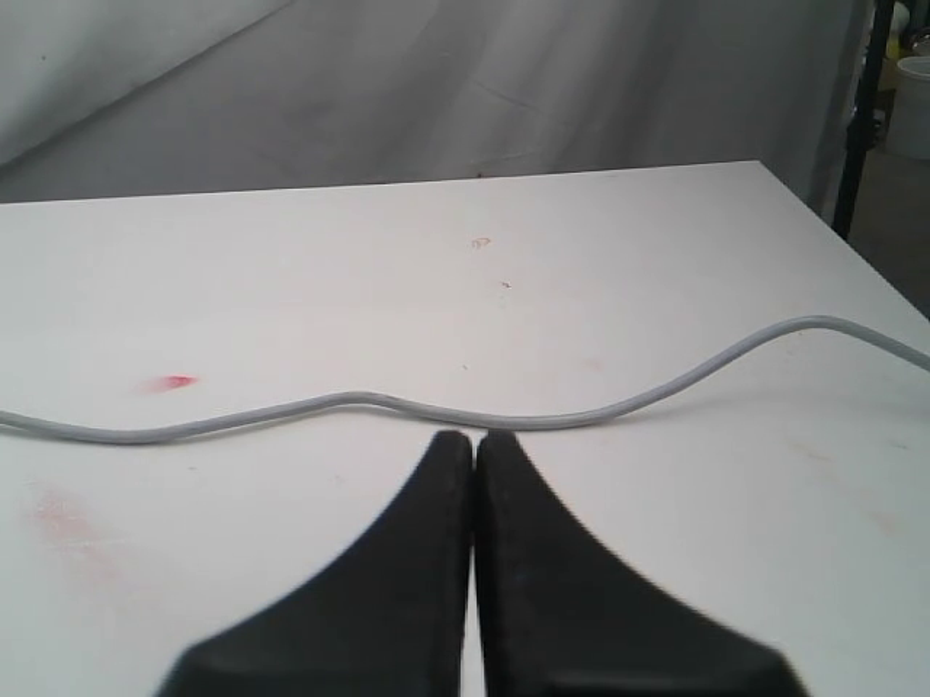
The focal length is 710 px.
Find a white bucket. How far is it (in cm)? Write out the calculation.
Location: (908, 134)
Edge pixels: (908, 58), (908, 156)
Span in pixels = 156 − 58 = 98 px
Real span ≈ 35.6 cm
Depth = focal length × real span ÷ span in pixels = 710 × 35.6 ÷ 98 = 257.9 cm
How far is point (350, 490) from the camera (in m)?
0.362
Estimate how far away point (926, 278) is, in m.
1.979
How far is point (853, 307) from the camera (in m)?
0.482
